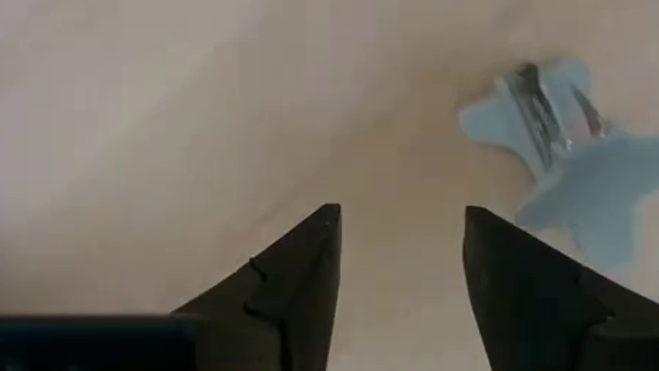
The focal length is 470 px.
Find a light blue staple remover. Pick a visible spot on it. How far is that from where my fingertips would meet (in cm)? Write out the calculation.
Where the fingertips would meet: at (399, 226), depth ≈ 11.0 cm
Light blue staple remover: at (584, 154), depth ≈ 13.0 cm
Ahead = object depth - fingertip depth = 13.0 - 11.0 = 2.0 cm
Right of the fingertips ≈ 5.3 cm
Down from the fingertips ≈ -1.6 cm
Total distance = √(ahead² + right² + down²) = √(2.0² + 5.3² + (-1.6)²) = 5.9 cm
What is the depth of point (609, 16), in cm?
12.6
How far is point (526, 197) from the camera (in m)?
0.135
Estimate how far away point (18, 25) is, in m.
0.144
